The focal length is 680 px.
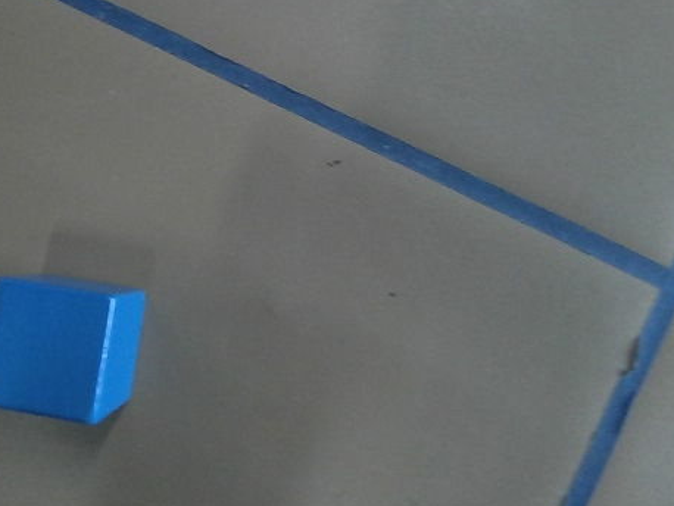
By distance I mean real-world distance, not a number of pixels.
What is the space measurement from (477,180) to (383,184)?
43 mm

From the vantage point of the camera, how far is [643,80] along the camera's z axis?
1.047 feet

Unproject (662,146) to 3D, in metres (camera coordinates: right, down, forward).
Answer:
(0.148, -0.049, 0.319)

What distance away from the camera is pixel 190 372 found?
31.1 cm

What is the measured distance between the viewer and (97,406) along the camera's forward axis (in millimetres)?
258

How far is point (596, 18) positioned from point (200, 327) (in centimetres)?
23.2

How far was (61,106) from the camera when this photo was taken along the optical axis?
0.31 meters

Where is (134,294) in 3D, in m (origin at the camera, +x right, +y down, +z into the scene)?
(-0.087, 0.018, 0.289)

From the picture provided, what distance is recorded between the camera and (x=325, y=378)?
313mm

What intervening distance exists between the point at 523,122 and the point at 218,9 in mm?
151

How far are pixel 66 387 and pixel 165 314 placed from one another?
65 mm

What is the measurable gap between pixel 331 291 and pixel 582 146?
13.2 cm

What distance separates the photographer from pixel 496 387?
0.32 meters

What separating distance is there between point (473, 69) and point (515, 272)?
9.5 cm

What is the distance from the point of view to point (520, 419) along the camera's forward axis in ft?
1.04

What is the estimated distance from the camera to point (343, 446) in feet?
1.03

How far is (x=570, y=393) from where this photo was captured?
0.32m

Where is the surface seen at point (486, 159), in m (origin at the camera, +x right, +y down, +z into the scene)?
(0.068, -0.043, 0.317)
